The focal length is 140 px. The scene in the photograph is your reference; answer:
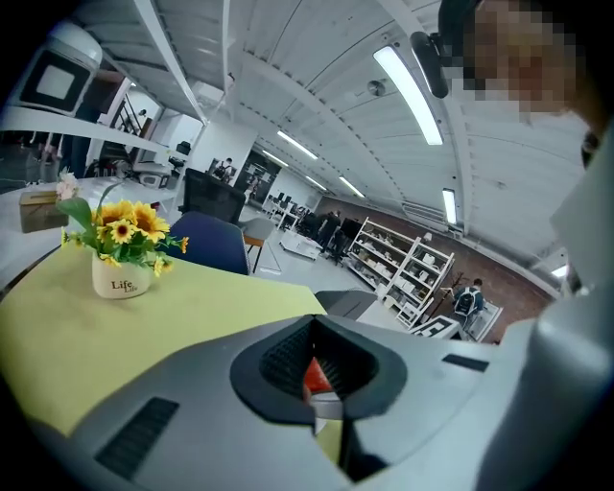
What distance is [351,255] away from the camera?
15.658 feet

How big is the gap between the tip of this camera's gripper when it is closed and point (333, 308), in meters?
0.763

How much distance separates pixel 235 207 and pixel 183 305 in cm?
81.2

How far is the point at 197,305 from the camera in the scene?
0.841 ft

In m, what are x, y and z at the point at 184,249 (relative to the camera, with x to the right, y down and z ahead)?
(-0.249, 0.013, 0.239)

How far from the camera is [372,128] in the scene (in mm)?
2021

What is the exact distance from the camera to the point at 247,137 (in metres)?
4.101

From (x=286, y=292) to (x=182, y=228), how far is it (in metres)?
0.531

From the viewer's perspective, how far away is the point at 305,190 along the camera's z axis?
472.3 centimetres

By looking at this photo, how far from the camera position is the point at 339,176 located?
437.5cm

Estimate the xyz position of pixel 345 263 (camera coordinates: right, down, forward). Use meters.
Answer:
(1.267, 0.690, 4.856)

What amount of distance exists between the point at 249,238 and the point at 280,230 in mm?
3305

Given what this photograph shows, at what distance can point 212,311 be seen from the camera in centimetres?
27.0

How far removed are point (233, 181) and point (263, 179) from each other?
107.7 centimetres

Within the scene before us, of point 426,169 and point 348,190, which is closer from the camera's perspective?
point 426,169

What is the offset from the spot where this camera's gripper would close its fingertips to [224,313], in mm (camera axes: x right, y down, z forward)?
(-201, 106, 174)

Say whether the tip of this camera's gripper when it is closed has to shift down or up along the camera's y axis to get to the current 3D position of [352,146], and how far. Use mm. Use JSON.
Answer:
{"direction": "up", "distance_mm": 2083}

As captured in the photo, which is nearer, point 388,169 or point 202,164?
point 388,169

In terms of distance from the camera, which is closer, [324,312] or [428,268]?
[324,312]

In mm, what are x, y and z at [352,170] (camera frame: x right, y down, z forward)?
(1303, -2185, 3966)

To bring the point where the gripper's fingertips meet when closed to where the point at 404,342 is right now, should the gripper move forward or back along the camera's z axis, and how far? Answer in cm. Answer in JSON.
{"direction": "back", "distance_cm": 5.4}

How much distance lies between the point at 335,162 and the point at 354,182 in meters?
0.903

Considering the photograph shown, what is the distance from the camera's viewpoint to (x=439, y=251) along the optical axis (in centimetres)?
315.0

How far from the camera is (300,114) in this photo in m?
2.567

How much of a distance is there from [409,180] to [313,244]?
2.806 metres

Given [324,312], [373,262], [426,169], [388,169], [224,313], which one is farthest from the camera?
[373,262]

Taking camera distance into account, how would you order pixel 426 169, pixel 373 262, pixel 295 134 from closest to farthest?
pixel 426 169
pixel 295 134
pixel 373 262
